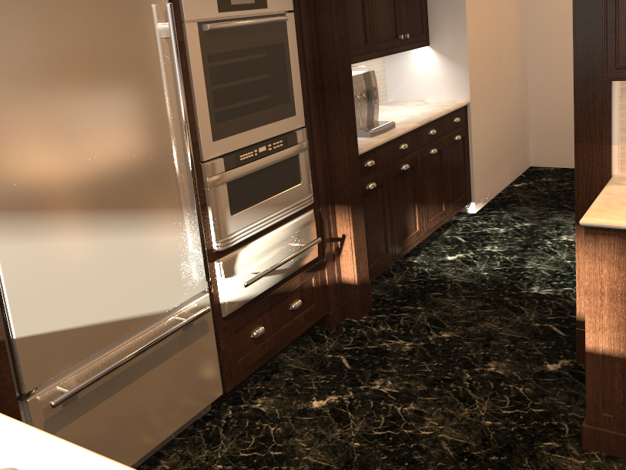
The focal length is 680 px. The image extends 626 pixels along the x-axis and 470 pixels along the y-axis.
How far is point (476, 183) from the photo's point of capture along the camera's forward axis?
5390mm

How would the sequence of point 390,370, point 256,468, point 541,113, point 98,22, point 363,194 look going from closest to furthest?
point 98,22
point 256,468
point 390,370
point 363,194
point 541,113

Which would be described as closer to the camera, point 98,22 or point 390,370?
point 98,22

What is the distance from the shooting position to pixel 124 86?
2397 mm

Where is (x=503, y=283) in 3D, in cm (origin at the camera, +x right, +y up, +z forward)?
(114, -28, 413)

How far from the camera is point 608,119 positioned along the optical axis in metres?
2.78

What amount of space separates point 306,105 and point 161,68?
100cm

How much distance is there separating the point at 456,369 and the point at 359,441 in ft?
2.25

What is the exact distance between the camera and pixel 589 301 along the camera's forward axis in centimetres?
247

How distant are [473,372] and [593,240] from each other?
1070 millimetres

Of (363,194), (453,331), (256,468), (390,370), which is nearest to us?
(256,468)

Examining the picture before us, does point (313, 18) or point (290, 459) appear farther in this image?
point (313, 18)

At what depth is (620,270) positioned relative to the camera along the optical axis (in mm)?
2369

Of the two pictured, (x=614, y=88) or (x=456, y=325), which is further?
(x=456, y=325)

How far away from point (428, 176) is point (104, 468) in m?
3.67

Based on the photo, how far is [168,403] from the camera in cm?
278

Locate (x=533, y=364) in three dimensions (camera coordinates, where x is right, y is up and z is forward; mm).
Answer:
(1028, -594, 3247)

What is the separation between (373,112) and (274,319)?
1.64m

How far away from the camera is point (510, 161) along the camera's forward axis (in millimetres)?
6076

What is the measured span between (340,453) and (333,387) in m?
0.48

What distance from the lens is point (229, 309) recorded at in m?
3.00

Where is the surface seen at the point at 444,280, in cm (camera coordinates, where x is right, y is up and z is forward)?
(81, -27, 425)

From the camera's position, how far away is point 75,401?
7.85 feet
